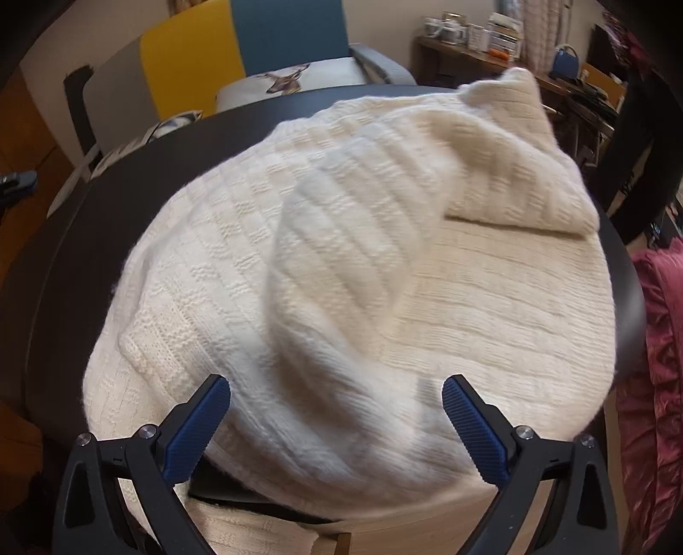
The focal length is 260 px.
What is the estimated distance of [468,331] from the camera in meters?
0.15

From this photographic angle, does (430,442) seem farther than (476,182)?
No

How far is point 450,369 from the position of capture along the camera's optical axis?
0.463 feet

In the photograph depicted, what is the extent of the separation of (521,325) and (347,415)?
0.438 feet

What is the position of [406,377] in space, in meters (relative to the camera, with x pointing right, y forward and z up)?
(0.038, 0.137, -0.043)

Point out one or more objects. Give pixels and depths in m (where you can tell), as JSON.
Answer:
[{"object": "cream knitted sweater", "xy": [341, 255], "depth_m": 0.131}, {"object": "dark round table", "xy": [64, 255]}, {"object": "cluttered wooden desk", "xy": [469, 56]}, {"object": "pink quilt", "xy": [658, 384]}]

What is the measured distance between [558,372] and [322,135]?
1.038 ft

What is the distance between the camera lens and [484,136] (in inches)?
5.58

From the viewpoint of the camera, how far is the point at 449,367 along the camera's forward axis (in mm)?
142

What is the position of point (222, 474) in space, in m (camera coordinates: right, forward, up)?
(-0.081, 0.143, -0.124)

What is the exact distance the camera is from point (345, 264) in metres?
0.13

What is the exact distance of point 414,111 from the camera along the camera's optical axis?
5.80 inches

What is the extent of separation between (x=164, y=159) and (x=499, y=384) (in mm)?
510

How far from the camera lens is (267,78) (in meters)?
0.59

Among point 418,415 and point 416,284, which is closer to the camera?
point 418,415

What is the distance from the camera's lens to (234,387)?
125 millimetres

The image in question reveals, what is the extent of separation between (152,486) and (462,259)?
20.8 cm

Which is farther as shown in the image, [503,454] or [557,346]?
[557,346]
